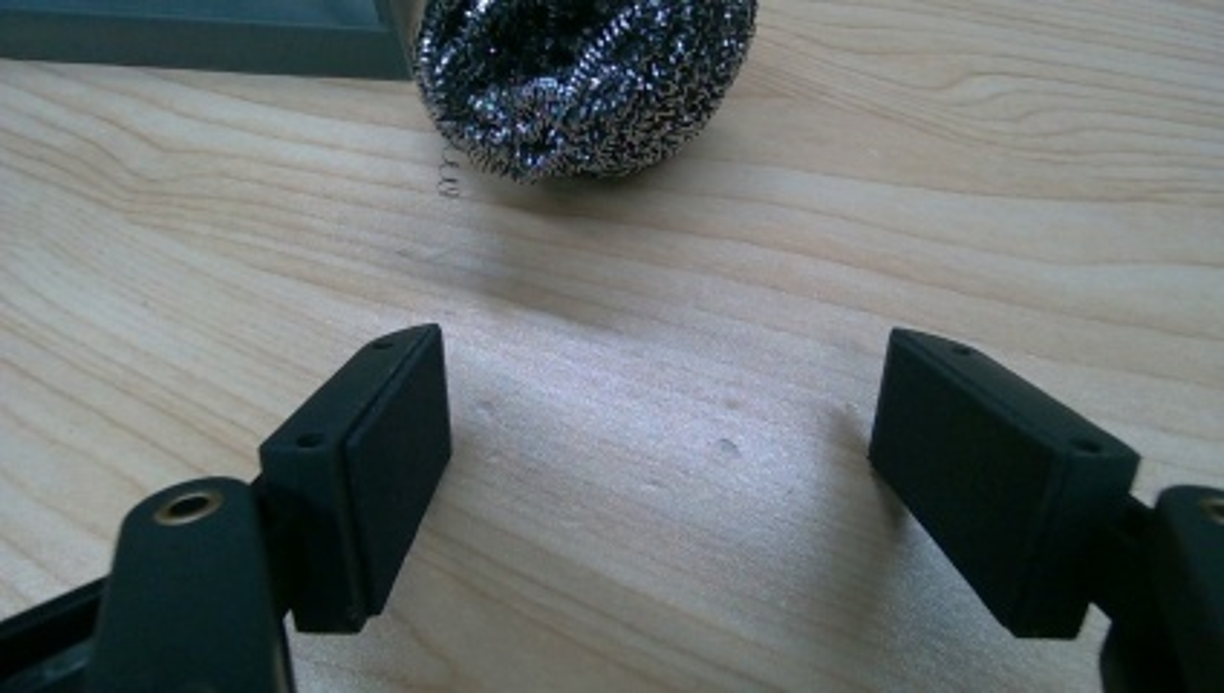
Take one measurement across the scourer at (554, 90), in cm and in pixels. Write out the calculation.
True size ≈ 4.9 cm
Opposite edges: (420, 90), (726, 90)
Apparent size = 726 − 420 = 306 px
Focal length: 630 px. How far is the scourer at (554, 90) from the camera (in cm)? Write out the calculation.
Depth = focal length × true size / apparent size = 630 × 4.9 / 306 = 10.1 cm
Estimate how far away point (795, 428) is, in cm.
10.8
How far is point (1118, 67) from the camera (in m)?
0.152
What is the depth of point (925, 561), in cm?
9.9
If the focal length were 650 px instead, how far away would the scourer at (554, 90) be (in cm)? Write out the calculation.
Depth = focal length × true size / apparent size = 650 × 4.9 / 306 = 10.4 cm
